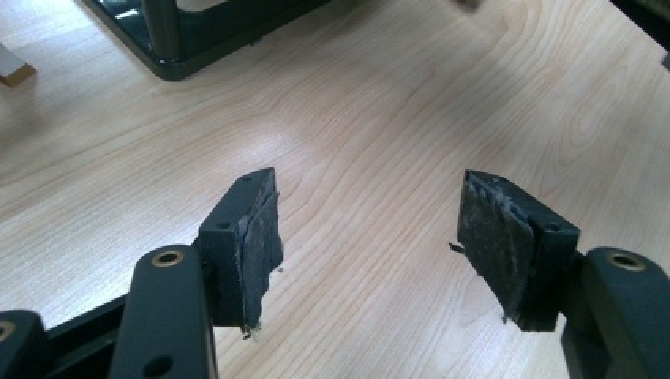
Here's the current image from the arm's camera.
Q: Next: the spot at pixel (449, 345) or the spot at pixel (278, 98), which is closer to the camera?
A: spot at pixel (449, 345)
Q: Can you tell how far the spot at pixel (24, 166) is from the camera, in centimeters? Just the number.
A: 16.8
Q: which is nearer, the spot at pixel (460, 288) or the spot at pixel (553, 161)
A: spot at pixel (460, 288)
Q: The spot at pixel (24, 166) is how far from the spot at pixel (553, 161), in centimeters? Just the number.
A: 35.6
